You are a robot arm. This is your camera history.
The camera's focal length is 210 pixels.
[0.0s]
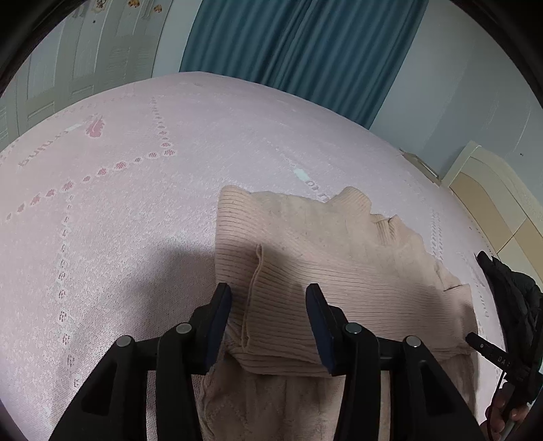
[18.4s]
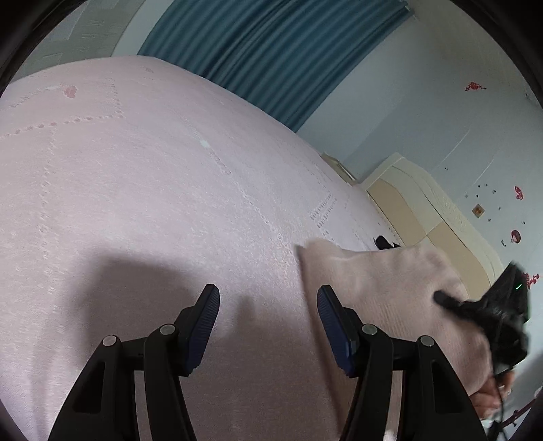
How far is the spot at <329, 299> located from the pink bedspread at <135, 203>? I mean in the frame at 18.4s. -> about 22.0 cm
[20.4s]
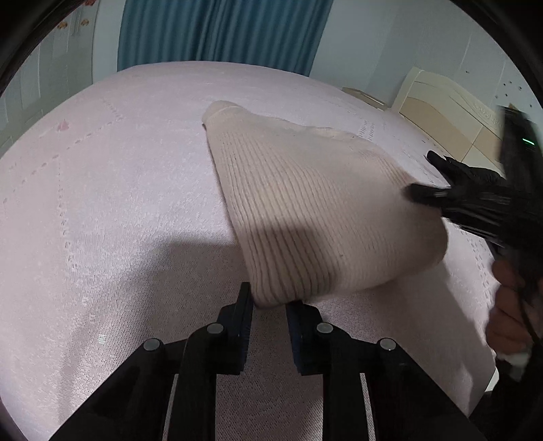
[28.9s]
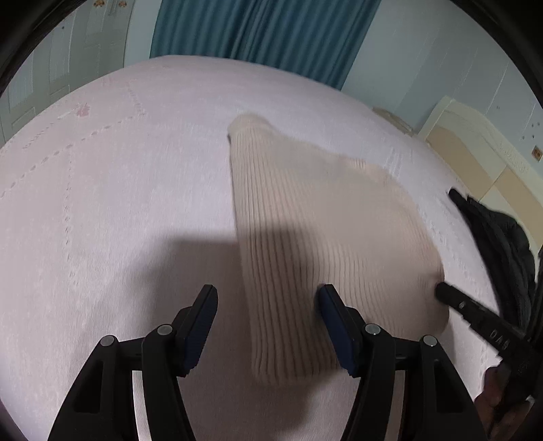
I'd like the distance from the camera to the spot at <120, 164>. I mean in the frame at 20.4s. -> about 20.5 cm
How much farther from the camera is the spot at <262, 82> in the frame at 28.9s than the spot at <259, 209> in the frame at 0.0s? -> 46.0 cm
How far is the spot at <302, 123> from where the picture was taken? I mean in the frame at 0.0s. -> about 58.6 cm
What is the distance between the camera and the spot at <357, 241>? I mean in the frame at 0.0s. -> about 22.6 cm
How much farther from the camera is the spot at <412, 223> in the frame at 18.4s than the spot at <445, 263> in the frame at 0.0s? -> 105.2 cm
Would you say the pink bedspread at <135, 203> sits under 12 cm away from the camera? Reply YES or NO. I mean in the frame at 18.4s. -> NO
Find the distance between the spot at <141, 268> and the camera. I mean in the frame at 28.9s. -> about 13.8 cm
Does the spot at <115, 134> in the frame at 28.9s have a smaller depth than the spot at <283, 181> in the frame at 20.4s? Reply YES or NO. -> NO
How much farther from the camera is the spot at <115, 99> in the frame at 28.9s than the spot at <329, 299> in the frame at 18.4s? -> 20.8 cm
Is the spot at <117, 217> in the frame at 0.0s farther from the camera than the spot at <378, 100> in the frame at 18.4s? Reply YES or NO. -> NO
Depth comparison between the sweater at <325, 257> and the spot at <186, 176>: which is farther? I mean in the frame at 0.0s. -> the spot at <186, 176>
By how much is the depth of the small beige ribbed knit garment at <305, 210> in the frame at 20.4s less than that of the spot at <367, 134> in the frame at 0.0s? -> 89.2 cm
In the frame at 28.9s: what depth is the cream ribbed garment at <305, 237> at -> about 14.2 cm
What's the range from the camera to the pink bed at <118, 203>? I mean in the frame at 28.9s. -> about 16.5 cm
